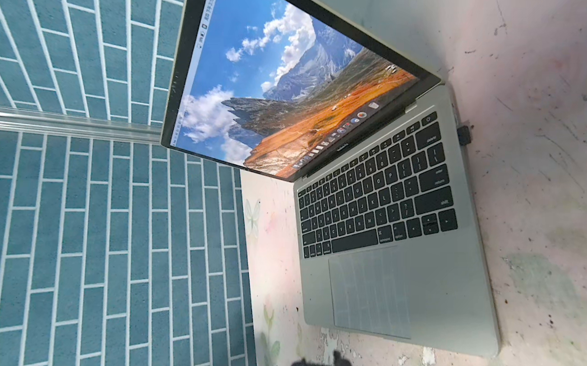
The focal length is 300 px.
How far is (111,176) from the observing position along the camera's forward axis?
73.3 centimetres

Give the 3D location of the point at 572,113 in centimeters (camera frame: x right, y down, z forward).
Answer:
(18.2, -4.2, 18.7)

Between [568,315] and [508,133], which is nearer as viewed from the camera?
[568,315]

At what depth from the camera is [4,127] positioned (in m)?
0.679

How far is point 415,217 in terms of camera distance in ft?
0.943

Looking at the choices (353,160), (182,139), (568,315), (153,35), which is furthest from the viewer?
(153,35)

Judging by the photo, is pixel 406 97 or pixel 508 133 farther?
pixel 406 97

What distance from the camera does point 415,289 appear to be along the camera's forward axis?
0.923ft

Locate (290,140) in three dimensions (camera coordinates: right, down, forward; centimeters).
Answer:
(-0.2, -4.8, 38.1)

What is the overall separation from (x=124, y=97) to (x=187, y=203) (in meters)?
0.256

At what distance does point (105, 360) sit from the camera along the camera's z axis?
60.8 cm

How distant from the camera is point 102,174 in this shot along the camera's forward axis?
727mm

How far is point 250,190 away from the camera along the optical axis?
73.3 cm

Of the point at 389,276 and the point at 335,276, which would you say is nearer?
the point at 389,276

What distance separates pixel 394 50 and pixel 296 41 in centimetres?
7.9

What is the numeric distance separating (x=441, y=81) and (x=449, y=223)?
11.9cm

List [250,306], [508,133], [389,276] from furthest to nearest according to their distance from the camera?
[250,306]
[389,276]
[508,133]

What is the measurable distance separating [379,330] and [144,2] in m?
0.552

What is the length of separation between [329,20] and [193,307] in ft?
2.158

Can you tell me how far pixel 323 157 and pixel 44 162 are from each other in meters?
0.631

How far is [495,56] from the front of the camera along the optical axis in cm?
23.5

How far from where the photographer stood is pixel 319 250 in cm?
43.7

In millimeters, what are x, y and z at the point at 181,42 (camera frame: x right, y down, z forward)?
(-89, -105, 257)
